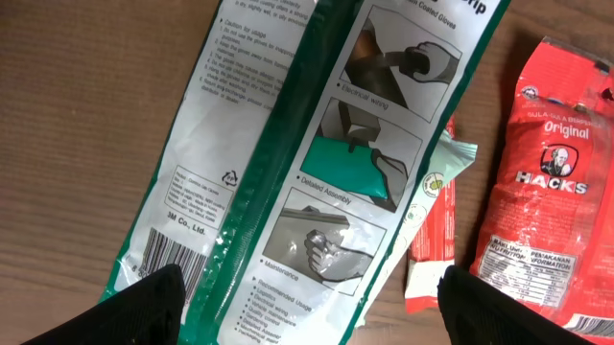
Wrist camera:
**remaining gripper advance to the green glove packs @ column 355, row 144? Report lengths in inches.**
2.6 in

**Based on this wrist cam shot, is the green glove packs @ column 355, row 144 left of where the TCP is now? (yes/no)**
no

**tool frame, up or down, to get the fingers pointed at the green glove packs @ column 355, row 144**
up

